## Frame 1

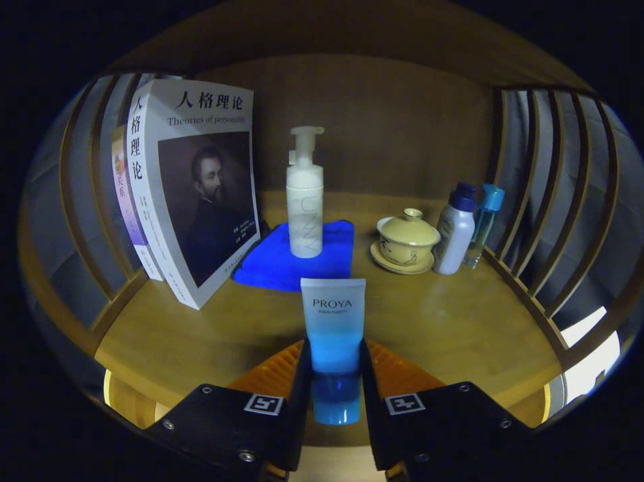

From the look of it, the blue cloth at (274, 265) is 9.7 in from the camera.
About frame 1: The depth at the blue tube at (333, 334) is 4.7 in.
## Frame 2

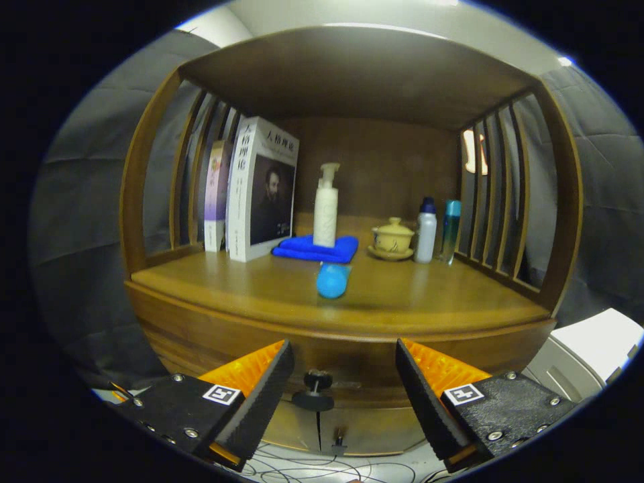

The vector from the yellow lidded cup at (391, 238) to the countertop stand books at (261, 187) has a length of 9.5 in.
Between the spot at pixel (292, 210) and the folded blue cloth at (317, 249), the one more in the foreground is the folded blue cloth at (317, 249).
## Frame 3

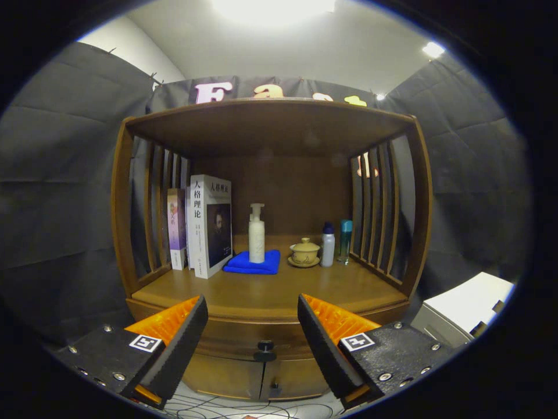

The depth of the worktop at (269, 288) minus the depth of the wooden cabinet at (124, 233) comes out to 4.5 in.
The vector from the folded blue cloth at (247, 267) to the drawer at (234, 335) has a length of 8.5 in.
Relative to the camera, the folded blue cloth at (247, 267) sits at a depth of 17.3 in.
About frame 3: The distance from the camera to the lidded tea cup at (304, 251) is 18.5 in.
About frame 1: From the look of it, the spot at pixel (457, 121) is 9.7 in from the camera.
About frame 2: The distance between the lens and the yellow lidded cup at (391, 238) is 14.4 in.
